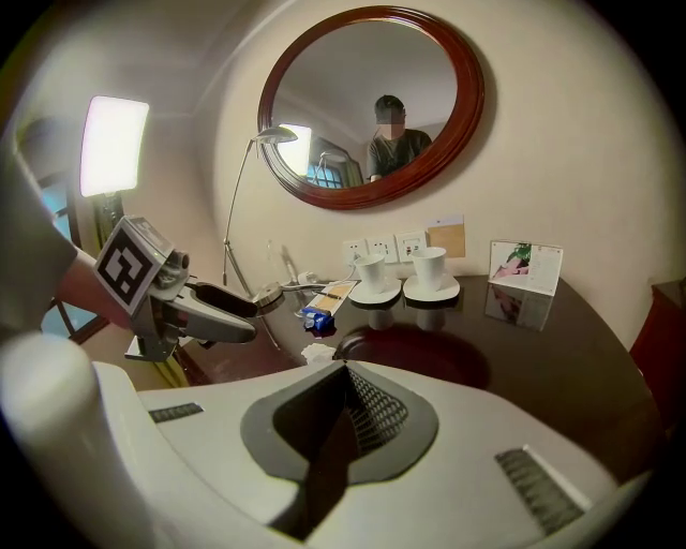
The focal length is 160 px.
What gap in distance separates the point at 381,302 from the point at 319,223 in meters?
0.366

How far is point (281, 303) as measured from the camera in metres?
0.549

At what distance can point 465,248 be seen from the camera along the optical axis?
1.275ft

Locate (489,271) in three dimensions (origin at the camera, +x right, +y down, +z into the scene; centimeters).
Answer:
(37.5, -1.2, 33.5)

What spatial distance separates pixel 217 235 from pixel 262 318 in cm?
93.7

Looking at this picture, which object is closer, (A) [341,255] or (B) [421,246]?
(B) [421,246]

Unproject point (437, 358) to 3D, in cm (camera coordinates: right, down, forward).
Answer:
(14.4, 12.6, 21.2)

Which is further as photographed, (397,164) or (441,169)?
(397,164)

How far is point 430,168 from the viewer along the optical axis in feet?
1.099

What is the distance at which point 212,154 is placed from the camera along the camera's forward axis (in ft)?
2.331

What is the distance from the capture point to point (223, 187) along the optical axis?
76.5cm

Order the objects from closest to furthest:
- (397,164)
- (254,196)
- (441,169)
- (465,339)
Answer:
(465,339) → (441,169) → (397,164) → (254,196)

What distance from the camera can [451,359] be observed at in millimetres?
201

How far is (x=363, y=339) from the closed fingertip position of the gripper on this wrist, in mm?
210

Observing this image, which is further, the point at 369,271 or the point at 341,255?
the point at 341,255

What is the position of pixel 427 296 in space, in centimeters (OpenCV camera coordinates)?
(19.7, 4.8, 35.6)

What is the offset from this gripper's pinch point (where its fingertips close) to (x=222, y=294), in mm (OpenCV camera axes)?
(-171, -26, 99)

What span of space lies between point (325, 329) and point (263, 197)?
2.143ft

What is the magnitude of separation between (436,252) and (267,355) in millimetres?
463

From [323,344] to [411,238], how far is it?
373 millimetres

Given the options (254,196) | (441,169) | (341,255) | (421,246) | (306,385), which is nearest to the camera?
(306,385)

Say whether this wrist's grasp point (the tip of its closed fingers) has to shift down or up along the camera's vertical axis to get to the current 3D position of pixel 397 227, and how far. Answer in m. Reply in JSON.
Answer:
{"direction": "up", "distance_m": 0.198}

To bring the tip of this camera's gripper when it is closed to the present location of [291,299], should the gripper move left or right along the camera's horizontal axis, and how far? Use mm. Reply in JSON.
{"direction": "left", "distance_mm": 182}

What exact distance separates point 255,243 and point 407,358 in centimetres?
86.8

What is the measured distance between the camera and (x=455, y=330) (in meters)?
0.248

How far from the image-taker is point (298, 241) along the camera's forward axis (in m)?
0.658

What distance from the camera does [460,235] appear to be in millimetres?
384
